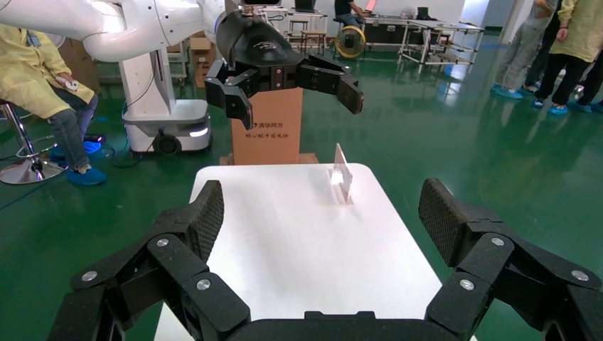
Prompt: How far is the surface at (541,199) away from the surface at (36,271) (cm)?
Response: Roughly 300.5cm in a straight line.

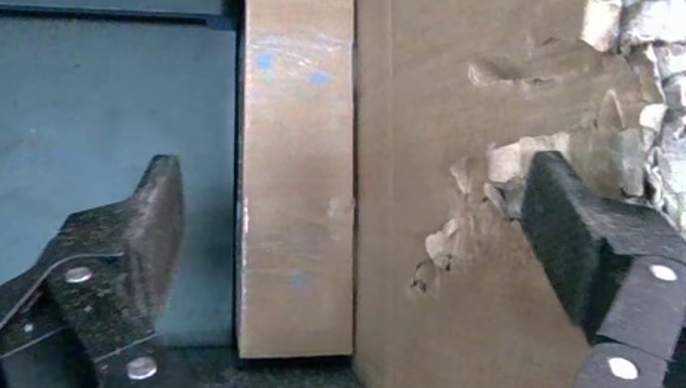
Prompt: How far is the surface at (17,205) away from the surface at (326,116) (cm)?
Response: Roughly 17.3cm in a straight line.

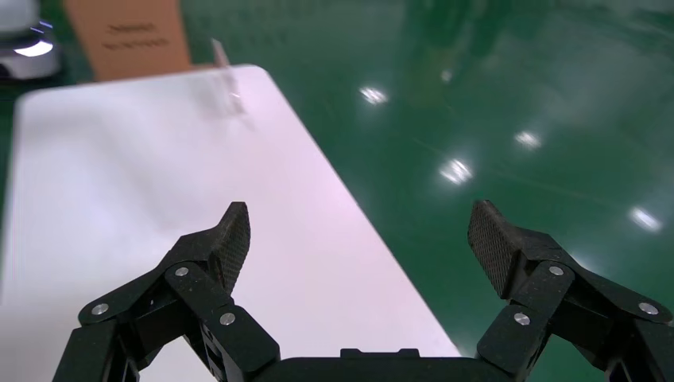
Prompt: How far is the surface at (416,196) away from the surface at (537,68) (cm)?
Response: Roughly 161.4cm in a straight line.

